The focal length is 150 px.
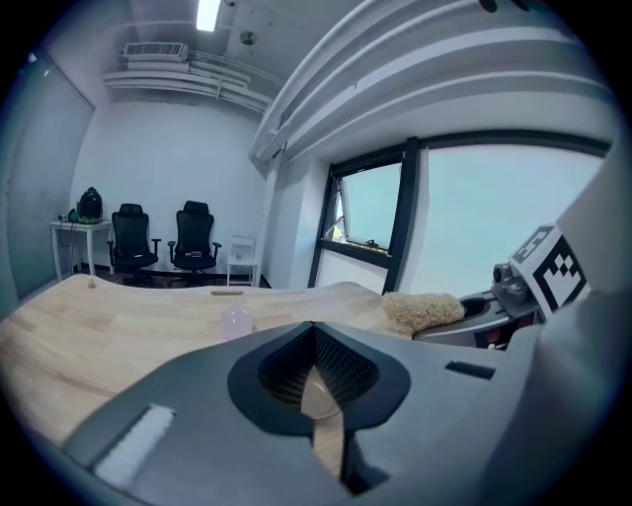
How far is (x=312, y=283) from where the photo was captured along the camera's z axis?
173.8 centimetres

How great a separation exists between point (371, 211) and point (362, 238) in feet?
0.960

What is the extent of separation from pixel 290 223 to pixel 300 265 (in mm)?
495

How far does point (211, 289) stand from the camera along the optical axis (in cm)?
48.2

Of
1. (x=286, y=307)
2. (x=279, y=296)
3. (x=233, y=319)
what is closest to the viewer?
(x=233, y=319)

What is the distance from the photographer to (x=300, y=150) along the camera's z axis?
1.745 meters

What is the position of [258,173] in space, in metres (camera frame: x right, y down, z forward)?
(-0.917, -1.239, 2.173)

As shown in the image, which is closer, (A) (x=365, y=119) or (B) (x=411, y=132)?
(B) (x=411, y=132)

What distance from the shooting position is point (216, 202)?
192.1cm

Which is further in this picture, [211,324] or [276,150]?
[276,150]

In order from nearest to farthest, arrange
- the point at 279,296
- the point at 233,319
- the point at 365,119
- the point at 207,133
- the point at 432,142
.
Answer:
the point at 233,319
the point at 279,296
the point at 432,142
the point at 365,119
the point at 207,133

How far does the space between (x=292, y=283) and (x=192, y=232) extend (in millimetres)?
1522

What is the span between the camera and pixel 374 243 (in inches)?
54.33

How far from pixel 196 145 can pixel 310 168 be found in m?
1.810

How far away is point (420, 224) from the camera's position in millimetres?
862

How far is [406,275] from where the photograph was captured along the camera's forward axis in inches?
36.22

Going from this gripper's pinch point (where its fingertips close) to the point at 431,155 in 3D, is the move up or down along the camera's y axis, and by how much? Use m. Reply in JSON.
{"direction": "up", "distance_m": 0.704}

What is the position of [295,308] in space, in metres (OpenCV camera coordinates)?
(-0.066, 0.200, 0.485)

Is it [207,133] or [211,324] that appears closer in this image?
[211,324]

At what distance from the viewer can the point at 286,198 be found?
1908mm

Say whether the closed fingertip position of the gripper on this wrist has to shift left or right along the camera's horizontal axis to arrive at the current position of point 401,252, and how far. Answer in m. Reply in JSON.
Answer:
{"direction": "right", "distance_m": 0.541}

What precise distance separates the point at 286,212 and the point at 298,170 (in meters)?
0.545

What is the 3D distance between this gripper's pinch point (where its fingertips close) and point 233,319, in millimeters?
275

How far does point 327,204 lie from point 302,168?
1.691 feet

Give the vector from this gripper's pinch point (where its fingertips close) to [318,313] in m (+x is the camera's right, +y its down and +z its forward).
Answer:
(0.003, 0.160, 0.365)

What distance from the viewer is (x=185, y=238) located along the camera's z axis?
160.0 centimetres

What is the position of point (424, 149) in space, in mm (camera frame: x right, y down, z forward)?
(768, -708, 795)
